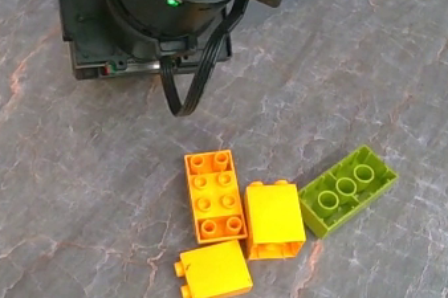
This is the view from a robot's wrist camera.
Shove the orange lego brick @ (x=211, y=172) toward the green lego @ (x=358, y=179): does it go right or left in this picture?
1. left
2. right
2
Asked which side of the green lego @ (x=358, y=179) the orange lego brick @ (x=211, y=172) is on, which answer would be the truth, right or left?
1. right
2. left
2
